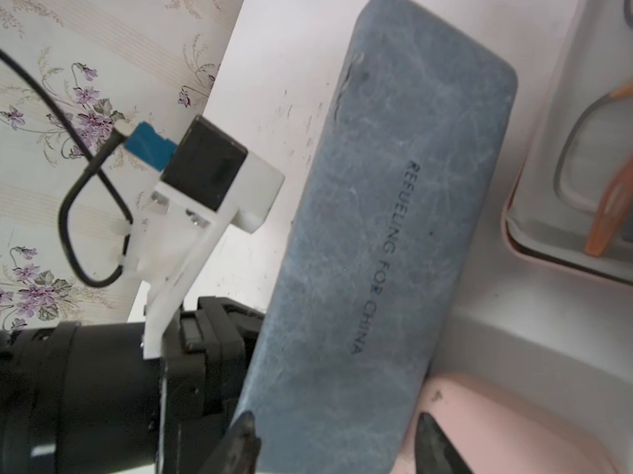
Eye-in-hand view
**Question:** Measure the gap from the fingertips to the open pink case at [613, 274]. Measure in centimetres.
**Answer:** About 11.8 centimeters.

